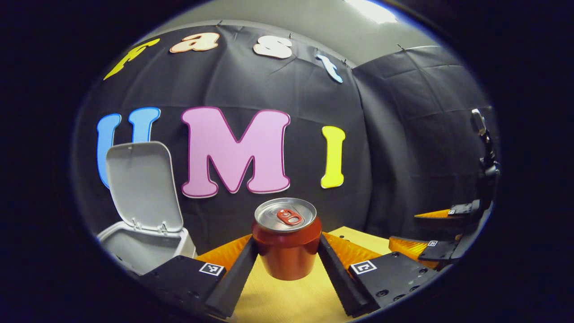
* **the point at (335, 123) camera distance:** 23.5 in
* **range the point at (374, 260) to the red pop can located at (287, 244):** 2.5 in
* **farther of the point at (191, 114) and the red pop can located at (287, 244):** The point at (191, 114)
